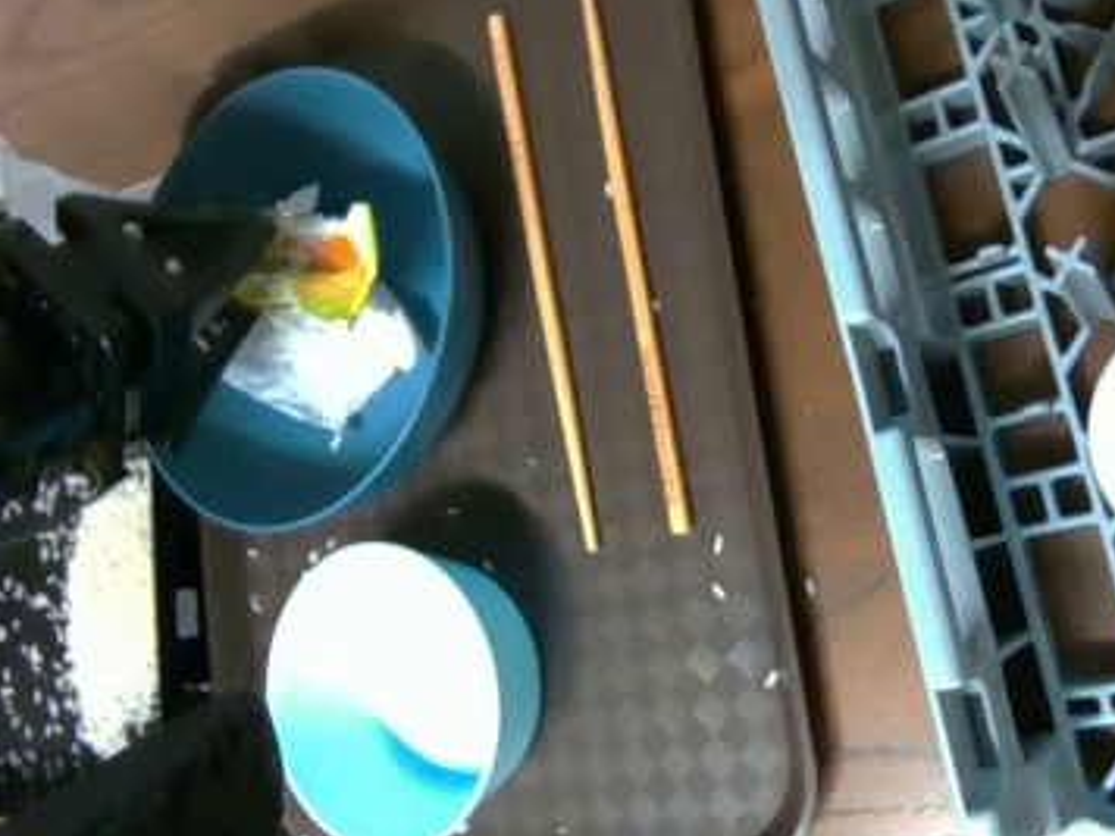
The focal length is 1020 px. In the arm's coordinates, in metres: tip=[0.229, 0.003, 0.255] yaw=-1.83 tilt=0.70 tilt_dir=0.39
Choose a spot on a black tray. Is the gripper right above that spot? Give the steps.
Black tray: pixel (653, 799)
Where the gripper would land: (1060, 588)
Offset right in the image ≈ -0.151 m
Offset up in the image ≈ -0.087 m
Image right, in the arm's axes = (cos(yaw), sin(yaw)) = (cos(-1.83), sin(-1.83)) = (-0.256, -0.967)
Image up, in the arm's axes = (-sin(yaw), cos(yaw)) = (0.967, -0.256)
Move = offset right × image right + offset up × image up = -0.151 × (-0.256, -0.967) + (-0.087) × (0.967, -0.256) = (-0.045, 0.168) m
Target = tip + move = (0.229, 0.003) + (-0.045, 0.168) = (0.184, 0.171) m
Length of the move = √((-0.045)² + 0.168²) = 0.174 m
Lined up (within 0.02 m)? 0.174 ≥ 0.02, so no
